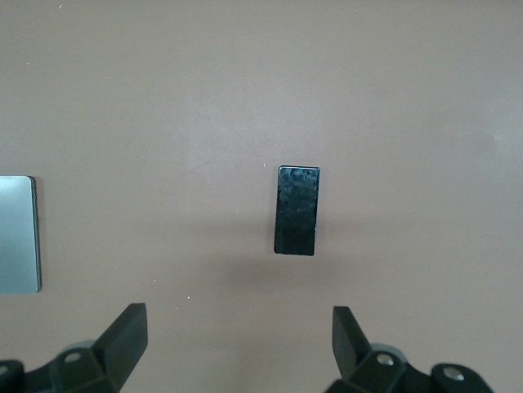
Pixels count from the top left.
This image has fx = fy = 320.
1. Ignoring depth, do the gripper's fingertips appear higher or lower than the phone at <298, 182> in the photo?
lower
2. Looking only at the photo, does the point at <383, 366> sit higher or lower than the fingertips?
lower
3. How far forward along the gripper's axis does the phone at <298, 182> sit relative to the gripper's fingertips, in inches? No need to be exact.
16
